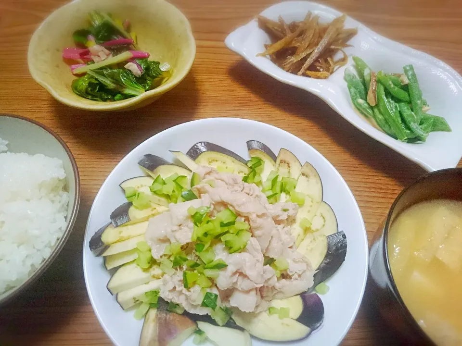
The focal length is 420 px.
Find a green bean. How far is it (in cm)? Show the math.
Location: (414, 91)
Endpoints: (408, 65), (419, 122)
Apparent span = √((419 − 408)² + (122 − 65)²) = 58 px
True span ≈ 4.6 cm
Depth = focal length × true span / apparent span = 420 × 4.6 / 58 = 33.3 cm
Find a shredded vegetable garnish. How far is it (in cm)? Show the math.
Location: (307, 44)
Endpoints: (266, 44), (348, 45)
Apparent span = √((348 − 266)² + (45 − 44)²) = 82 px
True span ≈ 6.9 cm
Depth = focal length × true span / apparent span = 420 × 6.9 / 82 = 35.3 cm
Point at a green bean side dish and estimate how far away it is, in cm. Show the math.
Location: (392, 102)
Endpoints: (346, 68), (449, 131)
Apparent span = √((449 − 346)² + (131 − 68)²) = 121 px
True span ≈ 9.5 cm
Depth = focal length × true span / apparent span = 420 × 9.5 / 121 = 33.0 cm
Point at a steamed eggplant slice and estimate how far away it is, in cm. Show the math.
Location: (311, 199)
Endpoints: (297, 246), (313, 167)
Apparent span = √((313 − 297)² + (246 − 167)²) = 81 px
True span ≈ 5.2 cm
Depth = focal length × true span / apparent span = 420 × 5.2 / 81 = 27.0 cm
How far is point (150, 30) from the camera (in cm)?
35.4
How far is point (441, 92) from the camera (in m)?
0.335
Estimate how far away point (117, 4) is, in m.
0.348
